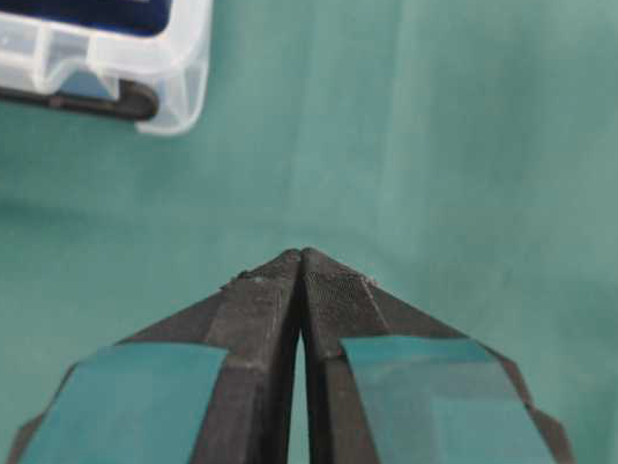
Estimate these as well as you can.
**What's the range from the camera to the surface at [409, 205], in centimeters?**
47.4 cm.

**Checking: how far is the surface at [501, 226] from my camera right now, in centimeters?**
48.2 cm.

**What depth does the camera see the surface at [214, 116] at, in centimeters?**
46.0 cm.

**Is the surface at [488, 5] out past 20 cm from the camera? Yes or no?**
Yes.

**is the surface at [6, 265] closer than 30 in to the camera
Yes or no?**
Yes.

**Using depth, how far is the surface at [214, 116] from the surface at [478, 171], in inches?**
6.9 in.

